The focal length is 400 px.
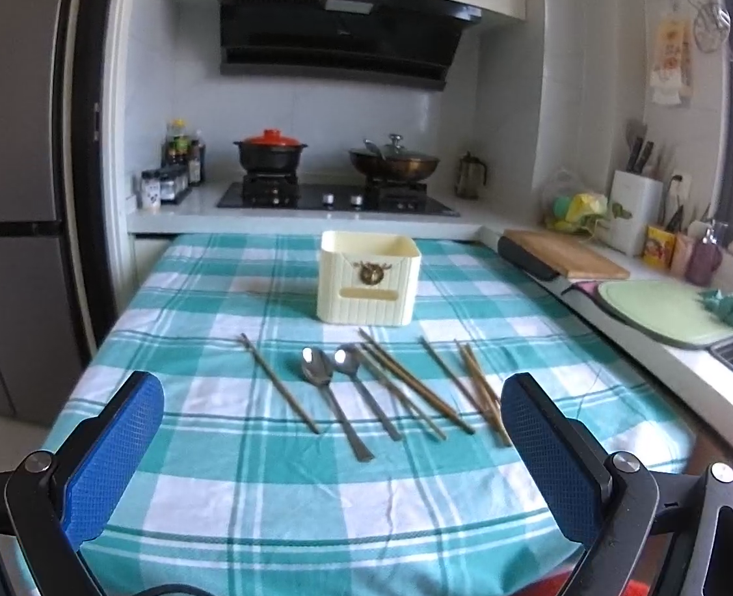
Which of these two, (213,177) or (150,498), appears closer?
(150,498)

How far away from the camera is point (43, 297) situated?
2.999 feet

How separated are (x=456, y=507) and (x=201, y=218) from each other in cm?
93.4

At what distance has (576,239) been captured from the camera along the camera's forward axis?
3.553ft

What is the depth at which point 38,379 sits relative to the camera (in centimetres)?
101.8

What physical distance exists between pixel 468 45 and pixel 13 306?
6.632 ft

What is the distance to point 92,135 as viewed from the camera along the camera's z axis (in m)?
0.767

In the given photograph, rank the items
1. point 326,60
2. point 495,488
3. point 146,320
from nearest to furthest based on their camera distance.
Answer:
point 495,488 < point 146,320 < point 326,60

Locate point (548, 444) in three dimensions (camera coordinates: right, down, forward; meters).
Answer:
(0.045, 0.037, 0.088)

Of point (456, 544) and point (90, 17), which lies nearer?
point (456, 544)

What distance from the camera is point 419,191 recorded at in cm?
134.3

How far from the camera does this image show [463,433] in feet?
1.491

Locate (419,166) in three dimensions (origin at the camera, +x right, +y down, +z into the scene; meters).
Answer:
(0.182, -0.429, 1.273)

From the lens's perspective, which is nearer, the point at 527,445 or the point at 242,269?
the point at 527,445

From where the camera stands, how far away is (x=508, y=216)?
132.7cm

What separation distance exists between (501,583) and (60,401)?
1.425 metres

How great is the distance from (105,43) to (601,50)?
4.937ft

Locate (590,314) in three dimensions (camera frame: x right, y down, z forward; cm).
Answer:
(44.9, 4.2, 71.6)

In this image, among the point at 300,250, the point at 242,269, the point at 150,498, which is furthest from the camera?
the point at 300,250

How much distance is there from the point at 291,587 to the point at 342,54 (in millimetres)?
1527

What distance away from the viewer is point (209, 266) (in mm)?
832

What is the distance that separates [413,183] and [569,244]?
57.5 centimetres

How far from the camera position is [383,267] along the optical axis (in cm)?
63.4
